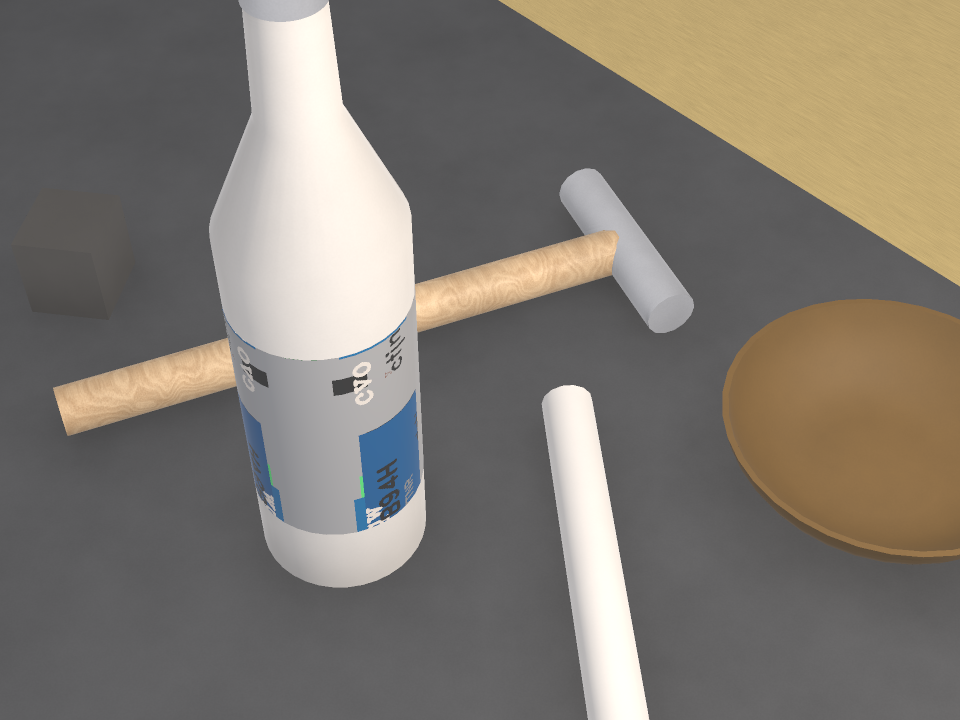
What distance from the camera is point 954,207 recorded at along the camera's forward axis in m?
1.84

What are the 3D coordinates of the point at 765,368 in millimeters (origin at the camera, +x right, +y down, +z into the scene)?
(141, 4, 717)

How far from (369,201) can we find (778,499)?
24.0cm

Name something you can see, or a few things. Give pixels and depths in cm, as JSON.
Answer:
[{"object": "hammer", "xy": [436, 307], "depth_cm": 75.2}]

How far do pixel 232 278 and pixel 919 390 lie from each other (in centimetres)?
36.8

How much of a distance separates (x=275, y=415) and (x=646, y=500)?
0.20 m

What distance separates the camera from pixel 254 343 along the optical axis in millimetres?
552

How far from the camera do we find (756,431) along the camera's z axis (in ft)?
2.30

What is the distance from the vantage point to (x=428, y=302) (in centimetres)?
75.0

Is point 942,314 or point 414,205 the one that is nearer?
point 942,314

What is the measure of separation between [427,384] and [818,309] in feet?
0.65

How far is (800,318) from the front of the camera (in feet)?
2.37

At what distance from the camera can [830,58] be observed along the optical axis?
80.89 inches

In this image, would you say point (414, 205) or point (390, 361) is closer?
point (390, 361)

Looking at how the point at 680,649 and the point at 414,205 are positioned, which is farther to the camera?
the point at 414,205

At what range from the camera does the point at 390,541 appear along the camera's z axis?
0.65 m

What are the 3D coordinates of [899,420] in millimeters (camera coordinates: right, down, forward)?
(207, 30, 720)

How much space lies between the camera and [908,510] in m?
0.68
